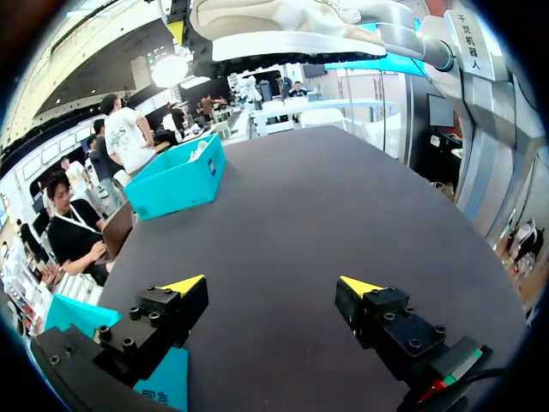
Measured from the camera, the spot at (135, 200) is 475mm away.
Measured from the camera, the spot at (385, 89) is 2321mm away.
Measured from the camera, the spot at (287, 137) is 915mm away.
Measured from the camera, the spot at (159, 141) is 1859mm away.
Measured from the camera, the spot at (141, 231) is 477mm away.
